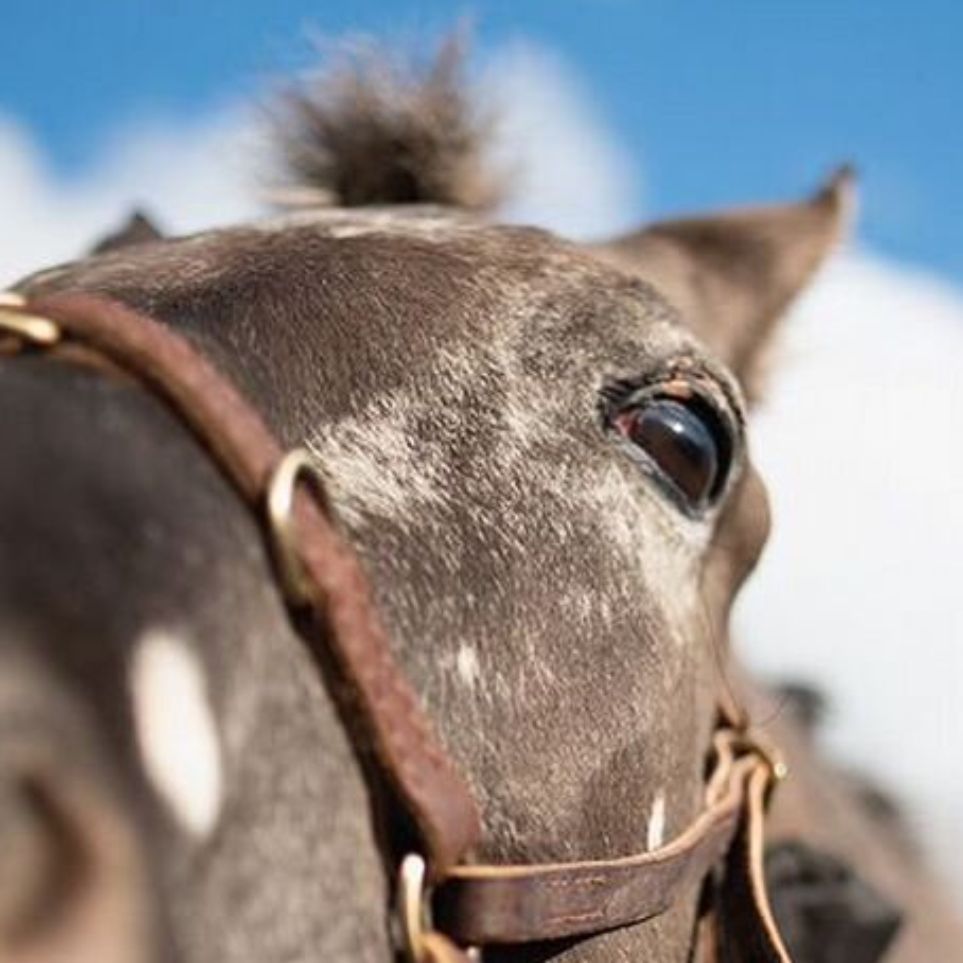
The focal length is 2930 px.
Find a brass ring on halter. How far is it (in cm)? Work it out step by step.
Pixel: (287, 524)
Endpoints: (291, 450), (300, 607)
Span in pixels = √((300 - 291)² + (607 - 450)²) = 157 px
Actual span ≈ 4.5 cm
Distance from the camera = focal length × actual span / span in pixels = 2930 × 4.5 / 157 = 84.0 cm
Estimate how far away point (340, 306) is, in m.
0.956
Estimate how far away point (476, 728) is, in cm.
91.9
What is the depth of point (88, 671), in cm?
73.9
